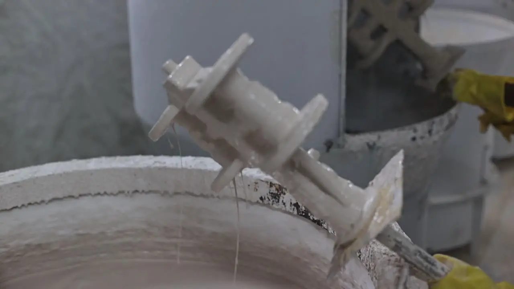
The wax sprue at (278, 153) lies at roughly 77.9 cm from the camera.
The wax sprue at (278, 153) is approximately 15.3 cm in width.
